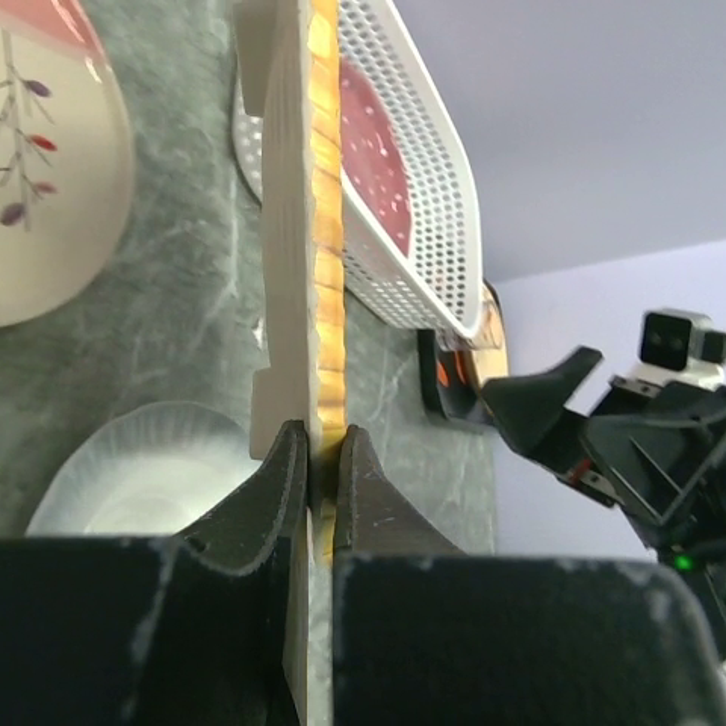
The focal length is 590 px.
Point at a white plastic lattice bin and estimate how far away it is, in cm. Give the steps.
Pixel: (392, 64)
Opposite edges: (407, 32), (415, 327)
Size in the image = sqrt((415 - 407)**2 + (327 - 32)**2) = 295 px
Real size ~ 27.0 cm
Depth = focal length * real size / size in the image = 590 * 27.0 / 295 = 54.0 cm
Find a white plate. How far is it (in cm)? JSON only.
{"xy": [5, 170], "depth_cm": 25.9}
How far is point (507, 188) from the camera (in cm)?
77.6
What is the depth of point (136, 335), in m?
0.32
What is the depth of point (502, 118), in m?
0.66
